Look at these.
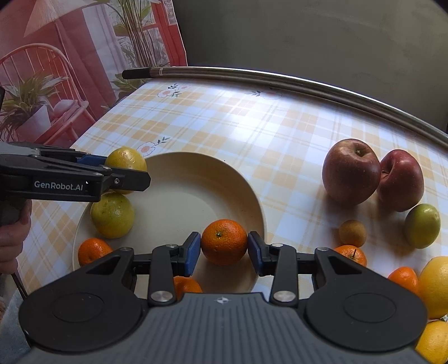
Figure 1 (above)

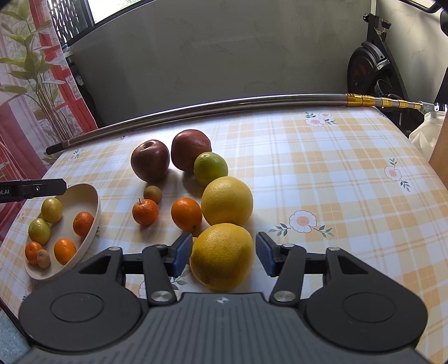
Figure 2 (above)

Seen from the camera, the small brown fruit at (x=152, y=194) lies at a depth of 273 mm.
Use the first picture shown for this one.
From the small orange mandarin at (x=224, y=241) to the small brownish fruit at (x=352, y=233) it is 116 mm.
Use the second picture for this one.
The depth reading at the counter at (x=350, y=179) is 241 mm.
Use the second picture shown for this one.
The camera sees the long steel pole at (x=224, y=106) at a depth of 437 mm.
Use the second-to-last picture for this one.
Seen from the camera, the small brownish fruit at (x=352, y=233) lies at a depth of 155 mm.
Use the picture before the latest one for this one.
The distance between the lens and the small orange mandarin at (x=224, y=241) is 132 mm.
